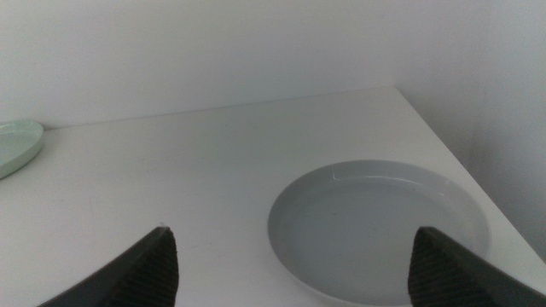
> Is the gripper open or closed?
Open
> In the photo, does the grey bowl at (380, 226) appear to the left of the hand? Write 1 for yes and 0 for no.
0
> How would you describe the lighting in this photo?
Dim and even
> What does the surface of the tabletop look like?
It is plain and pale, with no obvious pattern.
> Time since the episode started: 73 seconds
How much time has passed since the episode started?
73 seconds
